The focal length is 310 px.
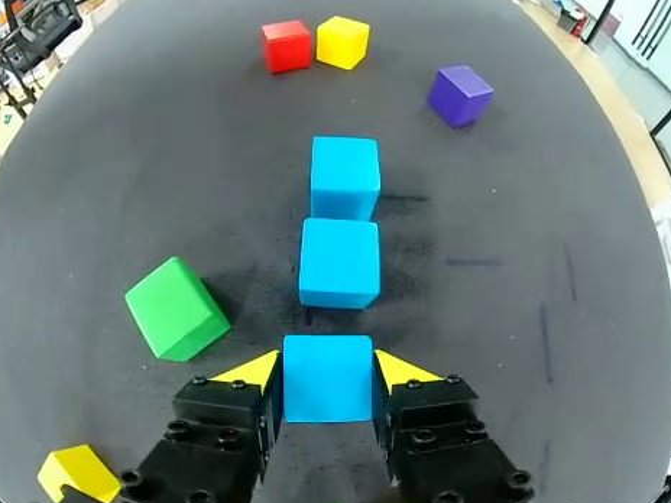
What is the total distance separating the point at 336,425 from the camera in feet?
0.39

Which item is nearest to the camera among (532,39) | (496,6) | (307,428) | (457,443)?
(457,443)

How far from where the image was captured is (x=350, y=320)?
13.6 cm

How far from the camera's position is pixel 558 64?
258 millimetres

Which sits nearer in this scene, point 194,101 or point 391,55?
point 194,101

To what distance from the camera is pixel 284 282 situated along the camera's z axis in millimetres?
140

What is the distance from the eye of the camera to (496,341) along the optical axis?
0.13m

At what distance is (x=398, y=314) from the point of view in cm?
13.8

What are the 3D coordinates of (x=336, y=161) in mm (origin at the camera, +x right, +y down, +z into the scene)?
(0, -40, 132)

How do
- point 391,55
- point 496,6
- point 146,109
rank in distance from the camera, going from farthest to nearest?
point 496,6 > point 391,55 > point 146,109

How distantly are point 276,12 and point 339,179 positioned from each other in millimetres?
249

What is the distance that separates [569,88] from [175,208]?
40.1cm

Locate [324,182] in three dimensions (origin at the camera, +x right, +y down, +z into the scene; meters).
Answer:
(-0.005, -0.029, 0.127)

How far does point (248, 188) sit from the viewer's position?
0.16 metres

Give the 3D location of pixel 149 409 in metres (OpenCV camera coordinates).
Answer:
(-0.088, 0.076, 0.111)

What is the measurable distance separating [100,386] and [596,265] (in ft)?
1.02

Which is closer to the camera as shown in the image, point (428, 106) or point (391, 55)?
point (428, 106)

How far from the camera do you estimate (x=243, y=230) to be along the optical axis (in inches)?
5.83

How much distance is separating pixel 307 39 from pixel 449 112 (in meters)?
0.11

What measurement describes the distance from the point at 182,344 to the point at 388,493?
0.11 metres

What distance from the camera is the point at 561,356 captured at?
0.13 m

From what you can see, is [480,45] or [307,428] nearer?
[307,428]

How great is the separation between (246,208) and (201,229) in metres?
0.03
